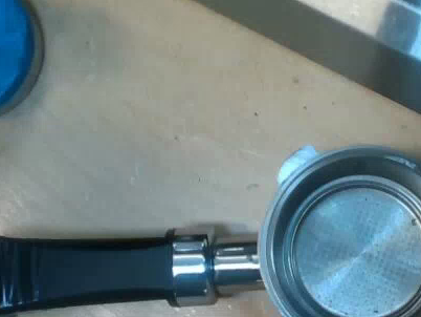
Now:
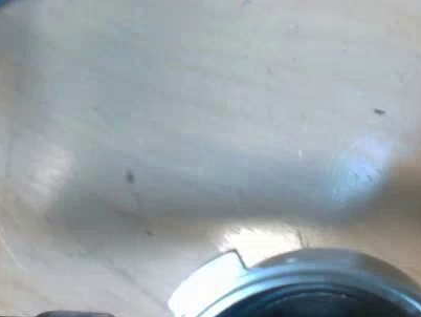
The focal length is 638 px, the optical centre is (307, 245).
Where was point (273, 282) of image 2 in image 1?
moved
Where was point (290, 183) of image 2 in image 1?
out of view
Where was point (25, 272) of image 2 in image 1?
out of view
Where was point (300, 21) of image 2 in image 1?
hidden
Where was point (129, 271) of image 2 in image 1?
out of view
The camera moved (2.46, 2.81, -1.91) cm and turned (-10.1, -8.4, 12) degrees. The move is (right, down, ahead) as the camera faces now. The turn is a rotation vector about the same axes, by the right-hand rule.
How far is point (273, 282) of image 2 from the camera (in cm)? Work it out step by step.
Match in image 1: it moved, so can't triangulate
Depth by eye: about 10.7 cm
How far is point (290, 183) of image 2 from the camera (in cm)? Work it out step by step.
Match in image 1: out of view, so can't triangulate
Depth by eye: about 24.4 cm
